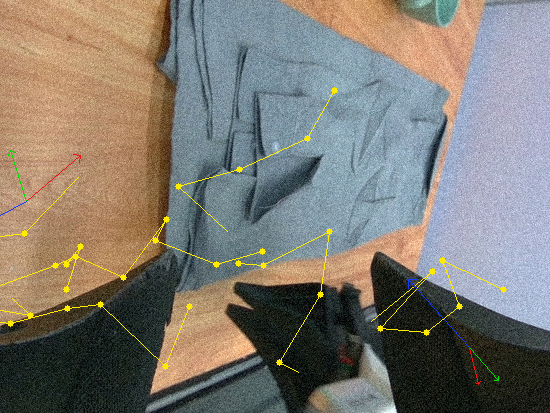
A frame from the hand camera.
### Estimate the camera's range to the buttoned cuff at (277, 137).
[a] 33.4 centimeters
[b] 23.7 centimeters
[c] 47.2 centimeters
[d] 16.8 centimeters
a

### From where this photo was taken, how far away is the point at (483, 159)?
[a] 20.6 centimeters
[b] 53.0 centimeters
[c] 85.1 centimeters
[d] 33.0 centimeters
c

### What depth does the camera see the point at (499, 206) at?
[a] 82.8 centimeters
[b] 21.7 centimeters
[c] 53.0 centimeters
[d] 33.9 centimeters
a

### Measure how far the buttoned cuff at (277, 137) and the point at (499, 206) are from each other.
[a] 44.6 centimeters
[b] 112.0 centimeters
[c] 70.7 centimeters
c

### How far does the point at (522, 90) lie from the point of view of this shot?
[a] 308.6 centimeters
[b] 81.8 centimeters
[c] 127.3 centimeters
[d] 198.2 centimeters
b

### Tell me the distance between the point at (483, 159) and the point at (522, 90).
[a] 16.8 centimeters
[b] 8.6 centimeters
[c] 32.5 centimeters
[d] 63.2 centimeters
a

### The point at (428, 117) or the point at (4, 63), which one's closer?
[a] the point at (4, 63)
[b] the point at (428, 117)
a

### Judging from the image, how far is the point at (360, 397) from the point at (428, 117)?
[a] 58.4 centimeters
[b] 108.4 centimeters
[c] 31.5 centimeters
a

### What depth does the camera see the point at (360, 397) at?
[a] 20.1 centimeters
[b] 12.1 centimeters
a

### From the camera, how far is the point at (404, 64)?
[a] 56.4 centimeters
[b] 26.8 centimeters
a

